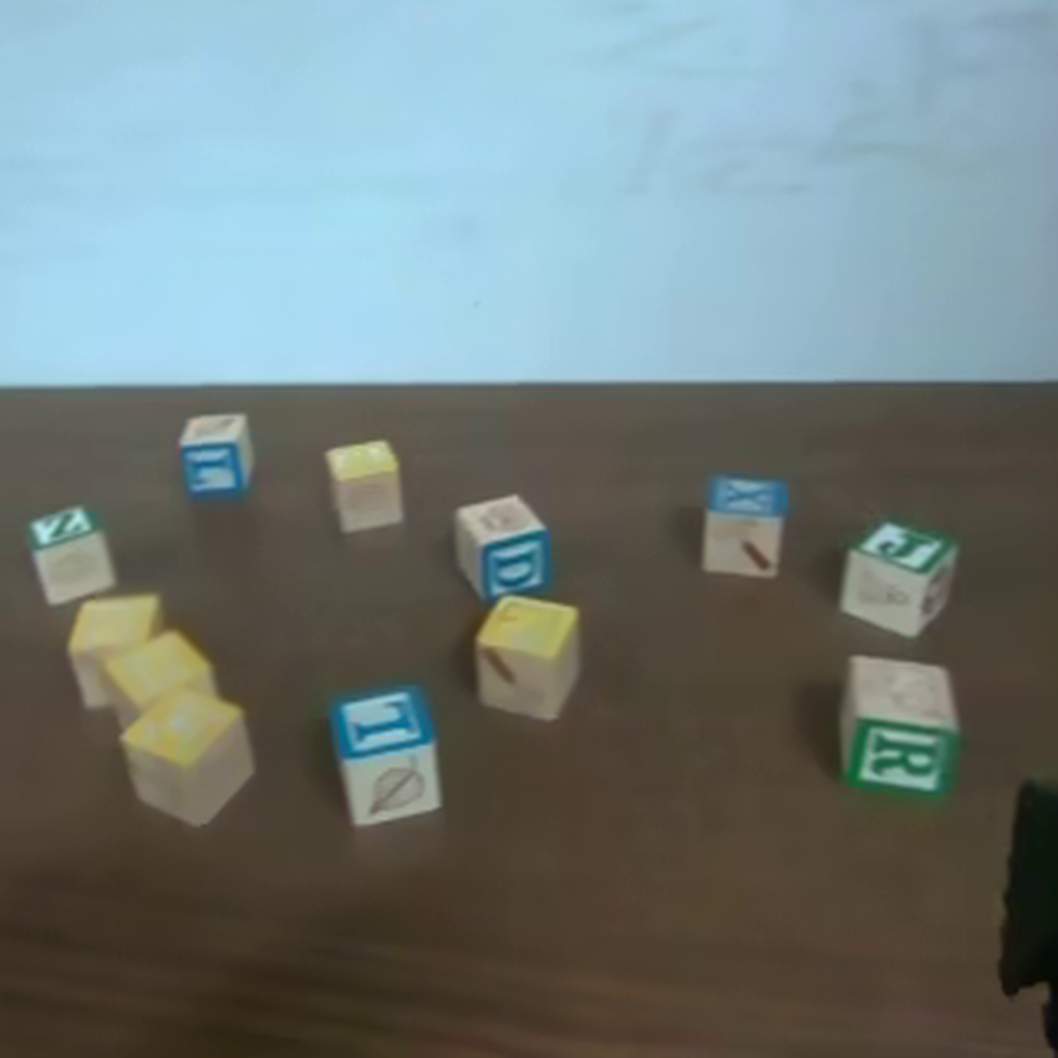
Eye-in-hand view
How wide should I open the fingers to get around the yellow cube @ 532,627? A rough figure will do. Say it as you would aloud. four centimetres
